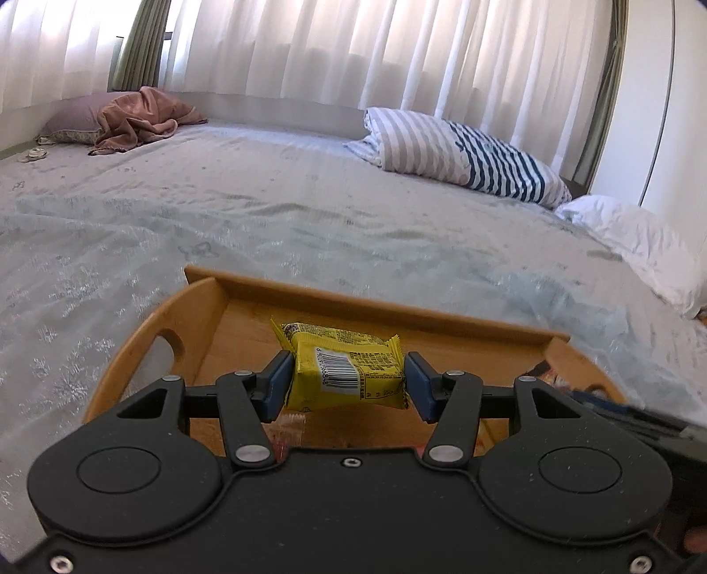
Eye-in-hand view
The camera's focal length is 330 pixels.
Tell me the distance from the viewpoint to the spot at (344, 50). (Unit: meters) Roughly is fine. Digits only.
1.20

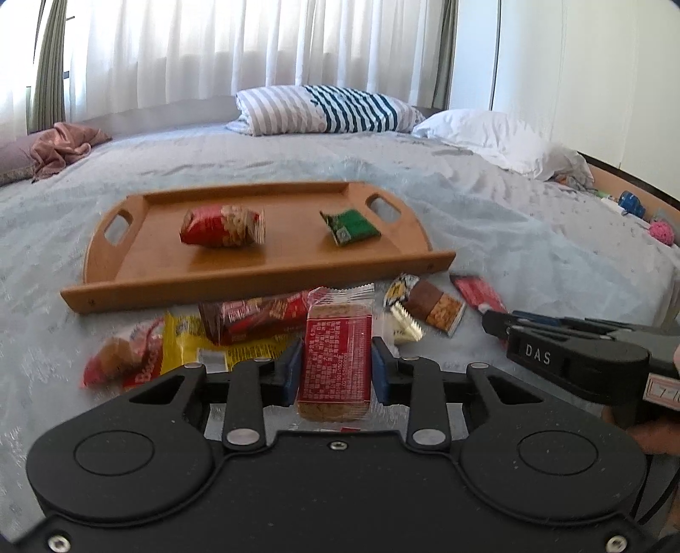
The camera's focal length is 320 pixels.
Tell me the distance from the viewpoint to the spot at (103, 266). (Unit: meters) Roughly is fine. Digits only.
0.24

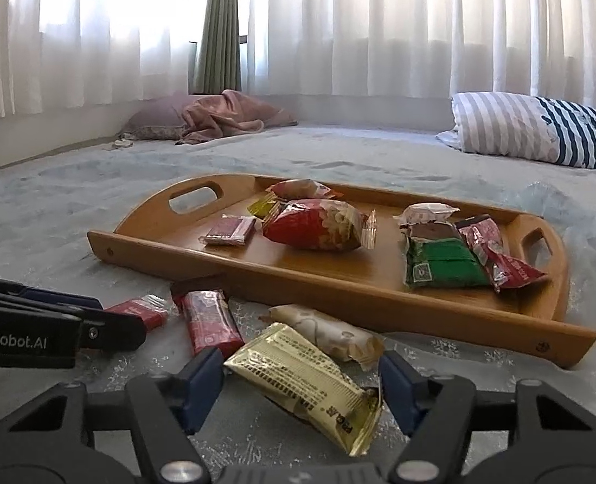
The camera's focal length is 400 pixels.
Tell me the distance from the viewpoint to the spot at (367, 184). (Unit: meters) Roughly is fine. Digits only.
0.58

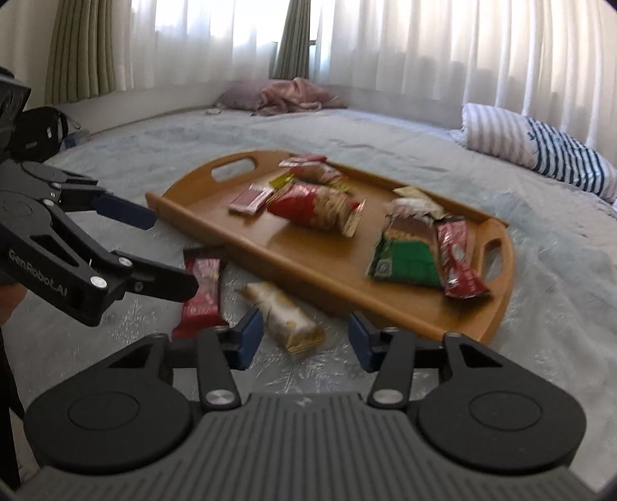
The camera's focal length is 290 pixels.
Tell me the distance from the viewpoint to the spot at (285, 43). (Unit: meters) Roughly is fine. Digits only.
1.41

